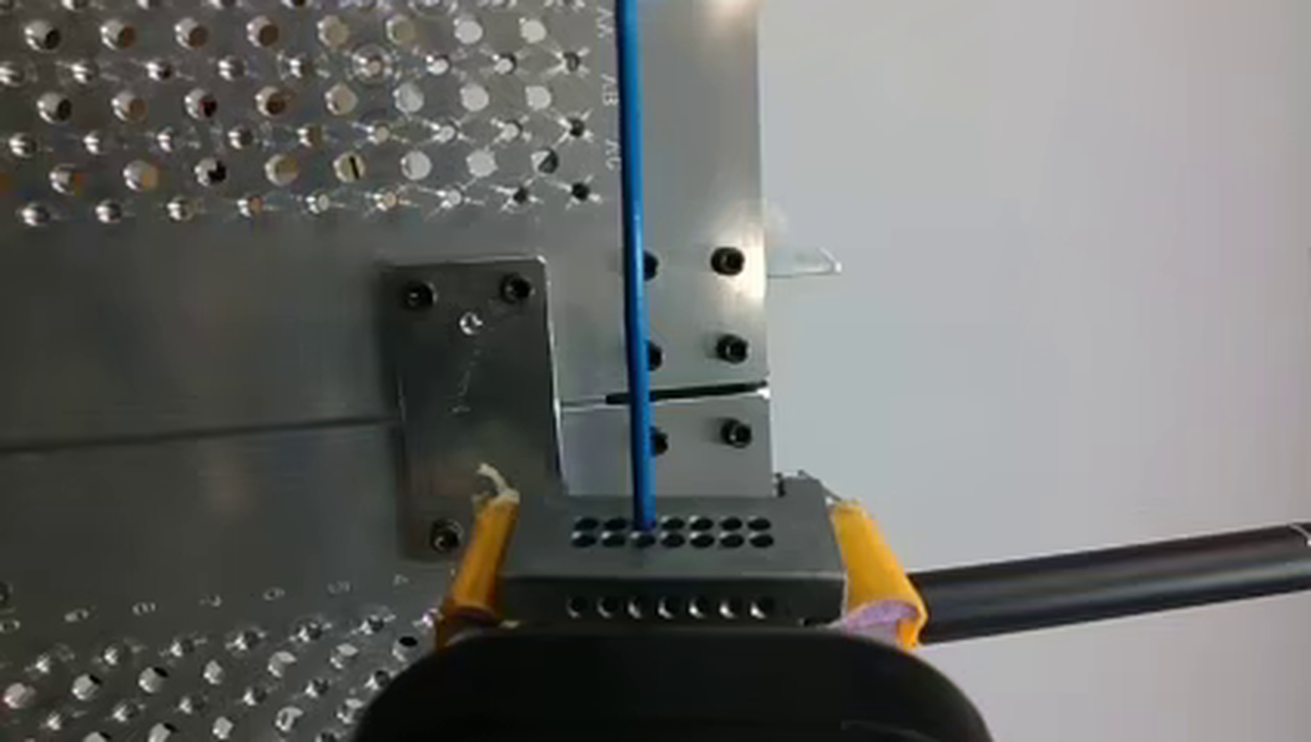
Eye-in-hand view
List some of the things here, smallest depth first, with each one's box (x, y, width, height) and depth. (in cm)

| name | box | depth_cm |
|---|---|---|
| perforated metal plate | [0, 0, 764, 742] | 28.3 |
| black metal bracket | [380, 260, 183, 300] | 30.1 |
| clear plastic piece | [764, 201, 77, 77] | 33.9 |
| black tube | [909, 526, 402, 117] | 40.1 |

